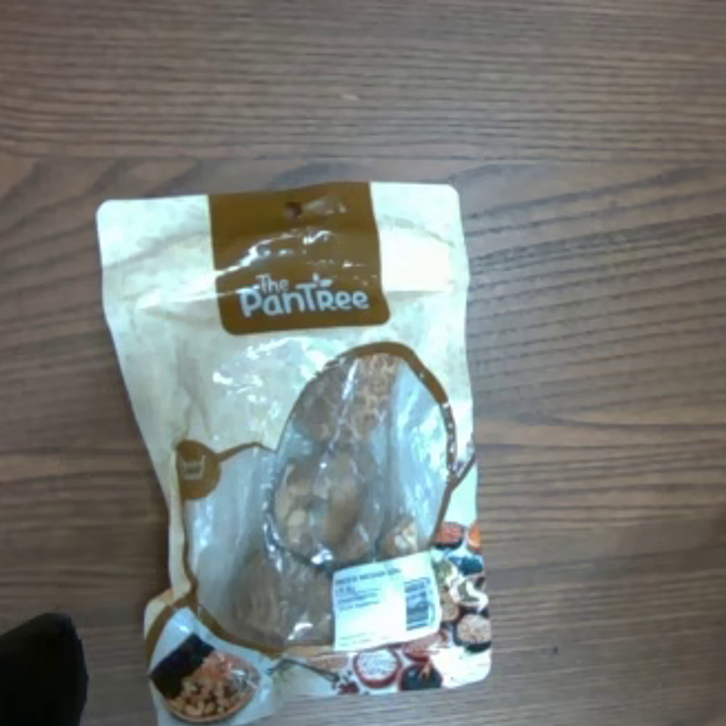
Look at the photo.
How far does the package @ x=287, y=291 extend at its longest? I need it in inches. around 8.5 inches
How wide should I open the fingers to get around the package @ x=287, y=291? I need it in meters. Somewhere near 0.133 meters.
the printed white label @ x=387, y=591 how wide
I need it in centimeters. 4.6 centimeters, roughly.
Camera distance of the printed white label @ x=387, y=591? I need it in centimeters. Looks like 31.5 centimeters.
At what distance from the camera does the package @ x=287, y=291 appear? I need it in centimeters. Approximately 29.6 centimeters.
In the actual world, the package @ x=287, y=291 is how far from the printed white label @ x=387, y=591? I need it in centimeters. 13.5 centimeters
